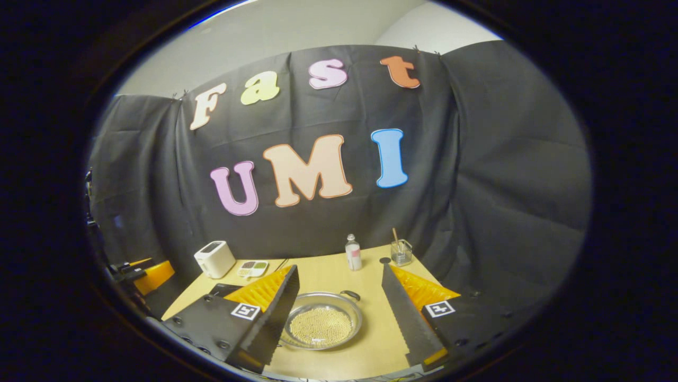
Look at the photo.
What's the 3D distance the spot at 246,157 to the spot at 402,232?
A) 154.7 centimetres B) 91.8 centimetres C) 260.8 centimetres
B
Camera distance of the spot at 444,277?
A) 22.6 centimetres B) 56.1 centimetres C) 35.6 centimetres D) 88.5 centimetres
D
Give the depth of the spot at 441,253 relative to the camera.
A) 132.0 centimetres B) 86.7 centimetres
B
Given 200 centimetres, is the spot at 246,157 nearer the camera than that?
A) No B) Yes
B
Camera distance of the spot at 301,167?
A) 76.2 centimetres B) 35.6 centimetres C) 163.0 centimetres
A
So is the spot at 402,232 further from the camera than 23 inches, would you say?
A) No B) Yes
B
